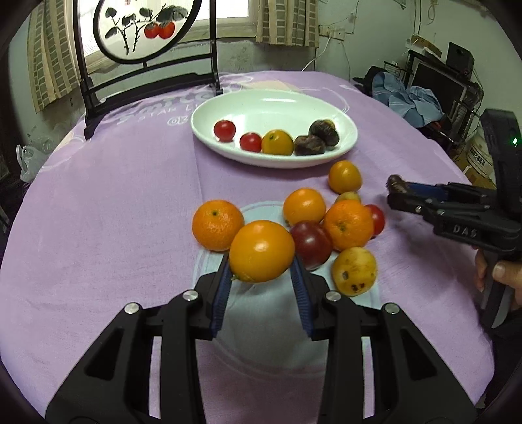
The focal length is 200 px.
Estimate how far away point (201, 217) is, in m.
0.156
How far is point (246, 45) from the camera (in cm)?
81.9
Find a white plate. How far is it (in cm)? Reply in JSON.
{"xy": [254, 111], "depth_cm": 34.5}
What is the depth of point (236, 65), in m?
0.903
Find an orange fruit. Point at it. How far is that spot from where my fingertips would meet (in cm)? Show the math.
Where the fingertips would meet: at (260, 259), depth ≈ 13.1 cm
Orange fruit: at (218, 219), depth ≈ 15.4 cm
Ahead = object depth - fingertip depth = 15.4 - 13.1 = 2.3 cm
Right of the fingertips ≈ -3.3 cm
Down from the fingertips ≈ -2.5 cm
Total distance = sqrt(ahead^2 + right^2 + down^2) = sqrt(2.3^2 + (-3.3)^2 + (-2.5)^2) = 4.7 cm
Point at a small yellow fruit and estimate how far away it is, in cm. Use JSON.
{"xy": [354, 270], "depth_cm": 12.9}
